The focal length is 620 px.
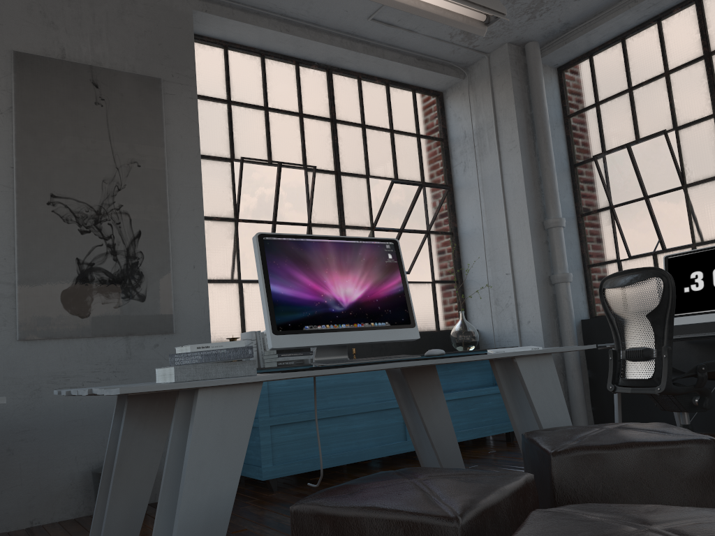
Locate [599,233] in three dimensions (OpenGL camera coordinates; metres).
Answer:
(2.05, 0.44, -5.25)

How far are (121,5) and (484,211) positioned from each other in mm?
3219

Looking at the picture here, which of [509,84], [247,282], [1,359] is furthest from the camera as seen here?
[509,84]

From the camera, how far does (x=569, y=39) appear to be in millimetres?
5116

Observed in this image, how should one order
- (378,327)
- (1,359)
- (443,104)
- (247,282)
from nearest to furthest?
(378,327), (1,359), (247,282), (443,104)

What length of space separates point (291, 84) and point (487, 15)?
1.85 m

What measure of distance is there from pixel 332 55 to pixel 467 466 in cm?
331

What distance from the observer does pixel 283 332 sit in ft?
7.81

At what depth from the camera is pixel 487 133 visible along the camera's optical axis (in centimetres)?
541

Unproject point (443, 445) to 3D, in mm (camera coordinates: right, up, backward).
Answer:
(457, -851, -3283)

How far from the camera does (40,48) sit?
3.61 metres

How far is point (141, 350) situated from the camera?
12.1 feet

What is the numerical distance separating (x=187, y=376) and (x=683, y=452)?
1.44m

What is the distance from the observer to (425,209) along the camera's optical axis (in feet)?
17.6

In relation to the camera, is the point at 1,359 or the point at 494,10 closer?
the point at 1,359

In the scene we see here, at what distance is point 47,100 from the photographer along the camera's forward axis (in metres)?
3.57

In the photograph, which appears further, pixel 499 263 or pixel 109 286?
pixel 499 263

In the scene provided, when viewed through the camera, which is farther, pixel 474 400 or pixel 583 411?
pixel 583 411

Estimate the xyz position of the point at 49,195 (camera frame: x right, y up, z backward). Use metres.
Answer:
(-1.74, 0.51, -3.50)

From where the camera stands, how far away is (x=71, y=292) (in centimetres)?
349

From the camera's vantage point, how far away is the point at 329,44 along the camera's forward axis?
15.8 ft

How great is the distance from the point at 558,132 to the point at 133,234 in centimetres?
370

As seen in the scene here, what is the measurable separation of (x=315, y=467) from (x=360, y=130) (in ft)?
9.46
